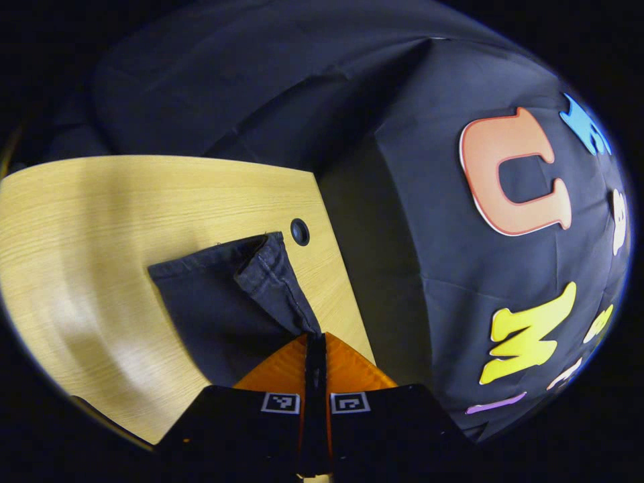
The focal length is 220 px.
**Question:** Relative to the camera, is point 466,222 farther off than point 223,194? Yes or no?
**Answer:** yes

**Question:** From the camera's point of view, which is nearer: point 355,249 or point 217,353? Reply in plain English.
**Answer:** Point 217,353, it seems.

**Question:** At what distance from the camera does point 219,135 appear? Reply in plain English.
**Answer:** Around 46.0 cm.

**Question:** From point 355,249, how far is point 223,194? Reply in plain English.
**Answer:** Somewhere around 30.7 cm.

**Question:** Estimate the camera's range to point 214,261. Reply in plain English.
**Answer:** Roughly 18.6 cm from the viewpoint.

**Question:** Estimate the true distance between point 214,261 and point 219,135. Reply in plain English.
**Answer:** About 47.3 cm, straight-line.

**Question:** Work out how far point 282,98 is from the camera's viewpoint. Reply in plain English.
**Answer:** Roughly 38.6 cm.

